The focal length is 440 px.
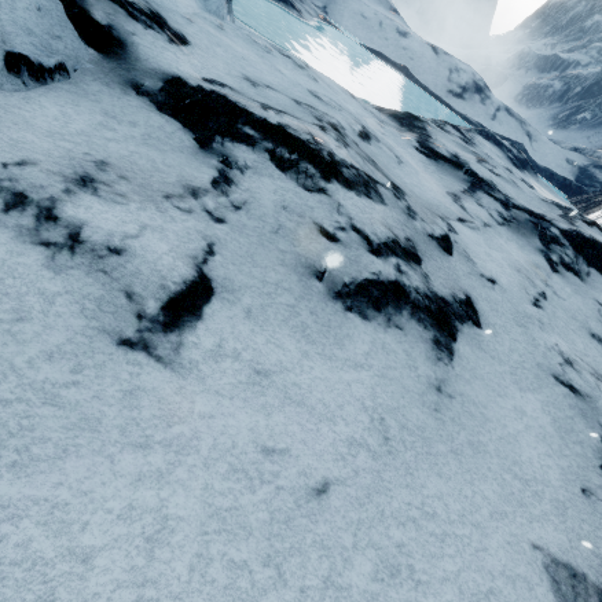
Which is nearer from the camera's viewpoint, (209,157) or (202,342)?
(202,342)

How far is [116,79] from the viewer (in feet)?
15.2

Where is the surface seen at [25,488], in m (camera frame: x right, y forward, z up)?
(-1.16, 1.71, -0.79)

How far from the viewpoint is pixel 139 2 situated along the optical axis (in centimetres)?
606

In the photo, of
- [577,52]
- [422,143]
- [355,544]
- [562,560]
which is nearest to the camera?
[355,544]

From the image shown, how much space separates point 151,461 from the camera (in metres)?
2.11

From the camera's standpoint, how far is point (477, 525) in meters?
3.23

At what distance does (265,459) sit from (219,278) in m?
1.41

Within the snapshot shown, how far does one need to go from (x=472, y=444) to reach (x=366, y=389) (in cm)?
117

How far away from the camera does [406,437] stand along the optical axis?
11.3ft

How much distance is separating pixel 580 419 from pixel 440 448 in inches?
111

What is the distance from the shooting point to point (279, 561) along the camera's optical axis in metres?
2.16

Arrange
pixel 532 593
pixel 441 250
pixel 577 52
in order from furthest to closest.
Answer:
pixel 577 52 → pixel 441 250 → pixel 532 593

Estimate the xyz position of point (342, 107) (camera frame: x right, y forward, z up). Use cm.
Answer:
(90, 1033, 440)

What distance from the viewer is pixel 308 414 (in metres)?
2.97

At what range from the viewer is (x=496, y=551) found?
10.3ft

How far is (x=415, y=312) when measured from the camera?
4839 mm

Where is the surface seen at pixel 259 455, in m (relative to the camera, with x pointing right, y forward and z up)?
(-0.25, 2.51, -0.90)

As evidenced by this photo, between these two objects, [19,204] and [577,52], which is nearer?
[19,204]

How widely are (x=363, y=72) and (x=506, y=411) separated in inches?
935

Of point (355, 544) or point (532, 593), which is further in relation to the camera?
point (532, 593)

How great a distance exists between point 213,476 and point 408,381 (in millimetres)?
2241

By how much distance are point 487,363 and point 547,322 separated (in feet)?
9.03
